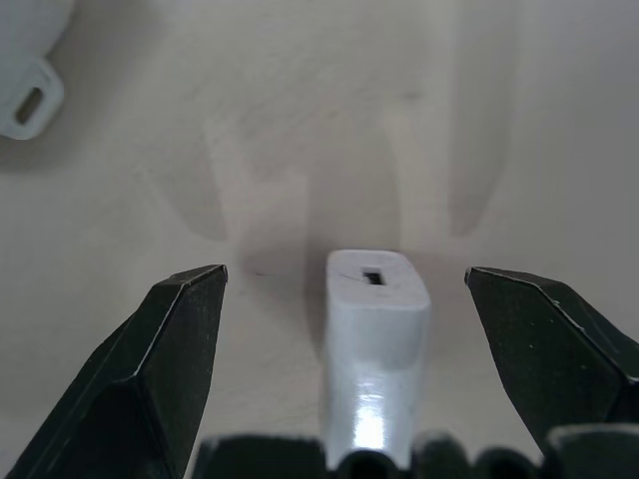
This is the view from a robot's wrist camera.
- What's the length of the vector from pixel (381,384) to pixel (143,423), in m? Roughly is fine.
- 0.05 metres.
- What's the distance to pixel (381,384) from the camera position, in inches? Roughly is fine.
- 3 inches.
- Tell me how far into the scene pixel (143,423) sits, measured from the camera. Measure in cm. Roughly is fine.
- 6 centimetres.
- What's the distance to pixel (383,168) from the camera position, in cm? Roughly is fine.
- 11 centimetres.
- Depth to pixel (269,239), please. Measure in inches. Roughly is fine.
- 4 inches.
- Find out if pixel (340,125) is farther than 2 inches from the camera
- Yes.
